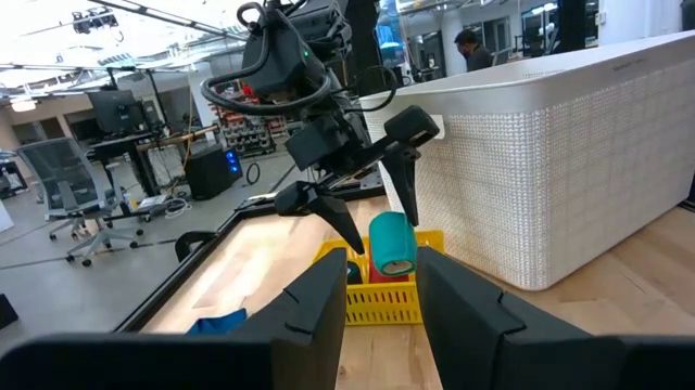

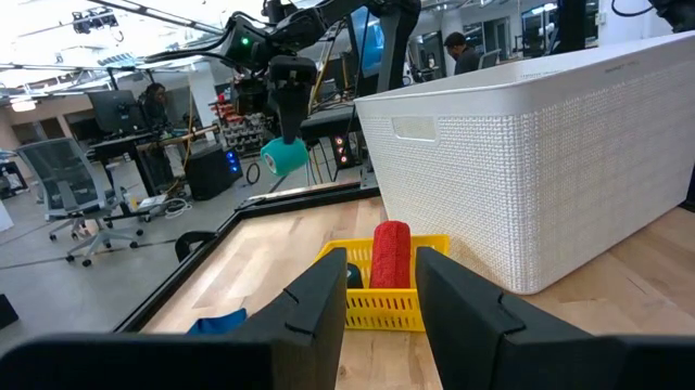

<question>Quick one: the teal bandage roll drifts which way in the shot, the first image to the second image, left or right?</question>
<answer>Left.</answer>
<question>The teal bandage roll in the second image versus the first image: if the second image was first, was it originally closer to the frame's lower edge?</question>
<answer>No.</answer>
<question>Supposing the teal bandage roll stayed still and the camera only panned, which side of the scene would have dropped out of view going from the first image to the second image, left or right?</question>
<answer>Left.</answer>
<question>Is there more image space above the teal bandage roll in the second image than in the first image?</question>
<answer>No.</answer>
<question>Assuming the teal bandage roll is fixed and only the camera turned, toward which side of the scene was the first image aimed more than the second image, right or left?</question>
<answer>Left.</answer>
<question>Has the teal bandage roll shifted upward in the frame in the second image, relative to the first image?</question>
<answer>Yes.</answer>
